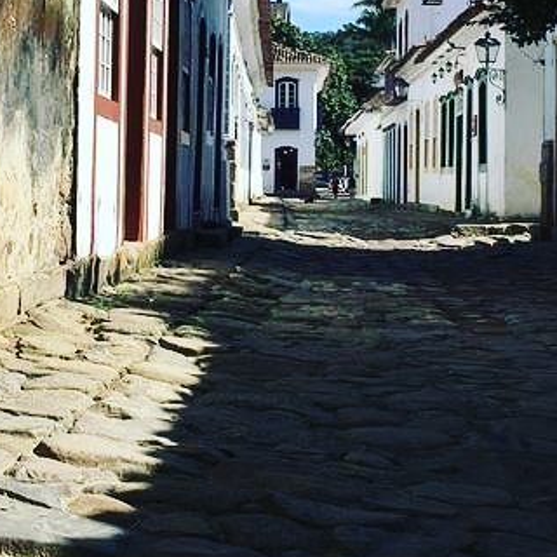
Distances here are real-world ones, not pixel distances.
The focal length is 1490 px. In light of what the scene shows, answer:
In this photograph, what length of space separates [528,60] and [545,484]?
2154 cm

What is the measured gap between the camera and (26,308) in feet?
25.5

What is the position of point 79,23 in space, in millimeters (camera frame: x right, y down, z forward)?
(-1209, -1545, 8928)

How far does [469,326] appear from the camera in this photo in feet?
31.0

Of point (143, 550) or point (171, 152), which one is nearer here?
point (143, 550)

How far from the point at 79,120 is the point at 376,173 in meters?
51.1

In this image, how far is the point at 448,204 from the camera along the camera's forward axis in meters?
35.3

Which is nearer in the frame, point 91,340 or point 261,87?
point 91,340

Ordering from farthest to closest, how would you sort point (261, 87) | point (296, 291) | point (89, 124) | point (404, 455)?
point (261, 87) → point (296, 291) → point (89, 124) → point (404, 455)

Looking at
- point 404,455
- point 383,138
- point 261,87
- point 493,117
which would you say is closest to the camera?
point 404,455

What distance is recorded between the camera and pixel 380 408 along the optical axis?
614 cm

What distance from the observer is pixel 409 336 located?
8739mm

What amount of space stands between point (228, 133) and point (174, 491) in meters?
20.6

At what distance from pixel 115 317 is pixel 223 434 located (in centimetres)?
311

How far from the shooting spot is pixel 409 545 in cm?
401

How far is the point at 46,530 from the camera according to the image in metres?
3.85

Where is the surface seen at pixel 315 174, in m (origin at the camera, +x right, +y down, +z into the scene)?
(1.82, -5.03, 72.62)

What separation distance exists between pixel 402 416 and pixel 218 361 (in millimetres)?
1601

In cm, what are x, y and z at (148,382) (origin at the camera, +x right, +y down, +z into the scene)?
(-56, 44, 648)

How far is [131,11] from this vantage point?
11477 mm

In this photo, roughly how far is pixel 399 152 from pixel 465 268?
116 ft

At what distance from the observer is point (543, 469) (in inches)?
200

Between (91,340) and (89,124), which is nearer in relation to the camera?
(91,340)
